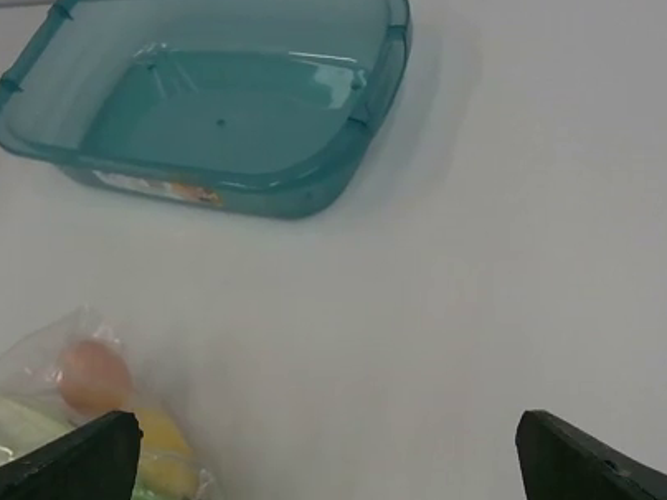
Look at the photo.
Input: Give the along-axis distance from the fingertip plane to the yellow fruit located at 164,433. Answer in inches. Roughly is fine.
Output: About 6 inches
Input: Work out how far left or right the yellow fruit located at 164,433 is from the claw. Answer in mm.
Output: 111 millimetres left
